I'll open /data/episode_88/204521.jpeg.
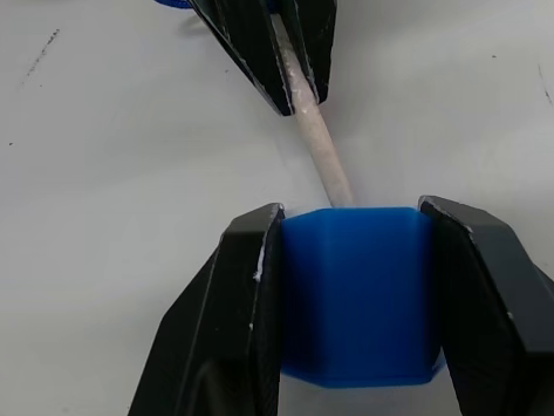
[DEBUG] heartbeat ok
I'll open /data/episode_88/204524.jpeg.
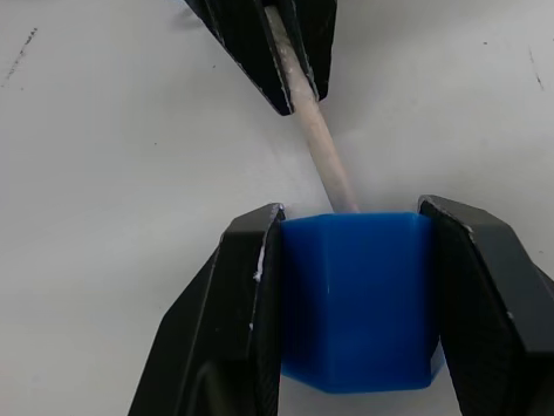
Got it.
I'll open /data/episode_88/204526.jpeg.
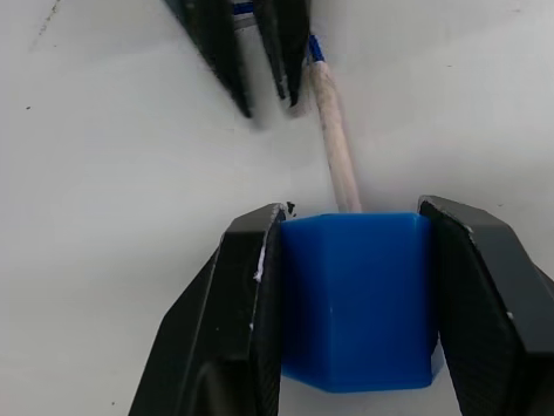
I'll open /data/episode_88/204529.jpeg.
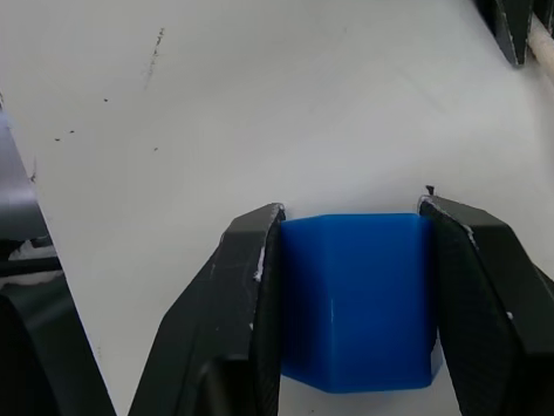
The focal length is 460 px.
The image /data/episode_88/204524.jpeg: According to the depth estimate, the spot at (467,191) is 10.1 cm from the camera.
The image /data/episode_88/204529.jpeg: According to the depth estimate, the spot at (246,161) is 11.4 cm from the camera.
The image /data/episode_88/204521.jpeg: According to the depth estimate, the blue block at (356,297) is 7.8 cm from the camera.
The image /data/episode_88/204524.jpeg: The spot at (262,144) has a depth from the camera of 10.8 cm.
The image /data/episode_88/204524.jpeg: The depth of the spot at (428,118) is 10.6 cm.
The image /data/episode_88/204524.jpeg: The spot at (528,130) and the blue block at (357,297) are 6.2 cm apart.
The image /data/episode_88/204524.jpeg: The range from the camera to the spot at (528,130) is 10.3 cm.
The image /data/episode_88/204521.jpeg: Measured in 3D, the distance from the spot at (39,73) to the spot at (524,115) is 12.7 cm.
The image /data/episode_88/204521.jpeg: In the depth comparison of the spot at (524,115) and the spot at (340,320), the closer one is the spot at (340,320).
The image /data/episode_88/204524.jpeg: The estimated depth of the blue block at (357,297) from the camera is 7.7 cm.
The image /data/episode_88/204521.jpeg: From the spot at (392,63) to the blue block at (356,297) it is 6.4 cm.
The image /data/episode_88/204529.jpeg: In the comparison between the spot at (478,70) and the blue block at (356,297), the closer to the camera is the blue block at (356,297).
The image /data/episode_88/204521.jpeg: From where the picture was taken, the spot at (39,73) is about 12.6 cm away.
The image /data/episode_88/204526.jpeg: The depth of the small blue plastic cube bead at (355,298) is 7.6 cm.
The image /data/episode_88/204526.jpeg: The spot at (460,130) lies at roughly 10.5 cm from the camera.
